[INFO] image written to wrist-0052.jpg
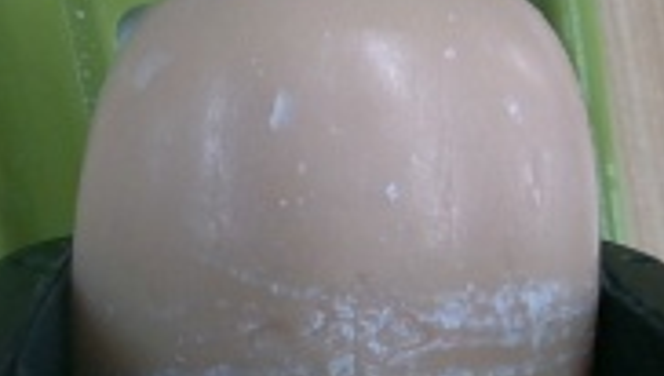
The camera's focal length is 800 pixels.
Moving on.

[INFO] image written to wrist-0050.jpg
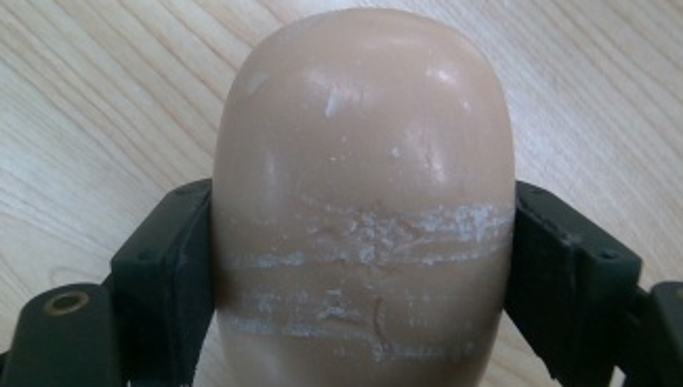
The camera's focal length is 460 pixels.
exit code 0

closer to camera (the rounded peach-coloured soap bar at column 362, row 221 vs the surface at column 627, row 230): The rounded peach-coloured soap bar at column 362, row 221.
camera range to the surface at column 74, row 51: 14 centimetres.
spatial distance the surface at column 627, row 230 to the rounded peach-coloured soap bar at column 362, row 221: 12 centimetres.
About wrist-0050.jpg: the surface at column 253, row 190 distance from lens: 8 centimetres.
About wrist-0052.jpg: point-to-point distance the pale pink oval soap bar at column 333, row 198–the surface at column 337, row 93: 1 centimetre.
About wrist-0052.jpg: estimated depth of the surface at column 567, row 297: 8 centimetres.
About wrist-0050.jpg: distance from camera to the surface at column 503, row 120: 8 centimetres.
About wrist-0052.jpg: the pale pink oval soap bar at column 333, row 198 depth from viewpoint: 7 centimetres.
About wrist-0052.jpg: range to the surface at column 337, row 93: 7 centimetres.
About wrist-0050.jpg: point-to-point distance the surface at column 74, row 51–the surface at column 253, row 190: 10 centimetres.
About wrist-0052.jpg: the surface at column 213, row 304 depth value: 7 centimetres.
